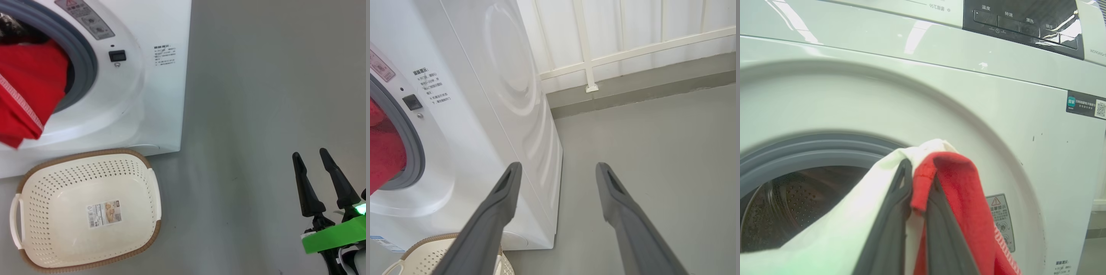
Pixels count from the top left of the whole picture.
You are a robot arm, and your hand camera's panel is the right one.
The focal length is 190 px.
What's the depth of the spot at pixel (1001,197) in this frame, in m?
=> 0.207 m
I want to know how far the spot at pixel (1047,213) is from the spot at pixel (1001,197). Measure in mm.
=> 59 mm
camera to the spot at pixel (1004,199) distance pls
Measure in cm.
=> 20.7 cm
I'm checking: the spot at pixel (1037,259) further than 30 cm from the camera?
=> No
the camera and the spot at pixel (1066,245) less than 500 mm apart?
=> Yes
